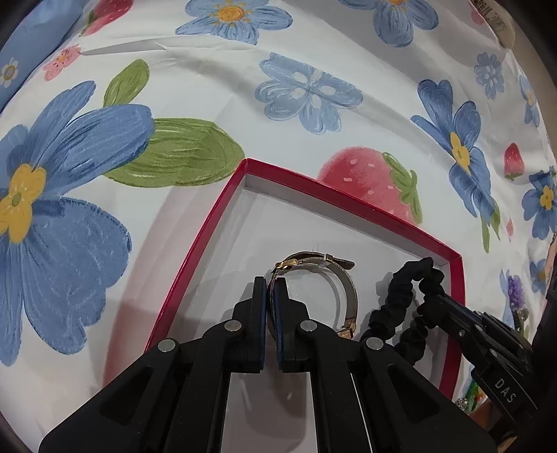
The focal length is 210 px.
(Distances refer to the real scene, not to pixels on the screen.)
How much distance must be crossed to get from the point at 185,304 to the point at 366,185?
170 millimetres

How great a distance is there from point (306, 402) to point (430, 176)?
25.9cm

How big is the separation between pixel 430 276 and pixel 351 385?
12.1 centimetres

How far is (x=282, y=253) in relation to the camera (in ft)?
0.448

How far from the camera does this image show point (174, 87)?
0.158 m

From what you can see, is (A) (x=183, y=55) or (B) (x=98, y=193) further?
(A) (x=183, y=55)

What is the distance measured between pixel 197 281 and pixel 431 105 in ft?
1.352

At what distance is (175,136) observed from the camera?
14.5 cm

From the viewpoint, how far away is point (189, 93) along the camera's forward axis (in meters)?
0.161

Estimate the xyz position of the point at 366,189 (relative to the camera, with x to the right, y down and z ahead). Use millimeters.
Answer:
(86, -36, 174)

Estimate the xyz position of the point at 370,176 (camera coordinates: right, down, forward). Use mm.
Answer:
(94, -48, 178)

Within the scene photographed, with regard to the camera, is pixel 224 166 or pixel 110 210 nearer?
pixel 110 210

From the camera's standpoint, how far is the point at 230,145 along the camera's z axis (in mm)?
162

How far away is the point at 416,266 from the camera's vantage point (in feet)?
0.405

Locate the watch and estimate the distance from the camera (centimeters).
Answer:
(343, 279), 13.4 centimeters

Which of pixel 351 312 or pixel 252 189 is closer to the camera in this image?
pixel 351 312

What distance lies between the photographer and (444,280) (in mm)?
150

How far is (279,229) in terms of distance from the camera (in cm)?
14.3

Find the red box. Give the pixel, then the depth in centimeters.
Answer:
(195, 244), 10.8 centimeters
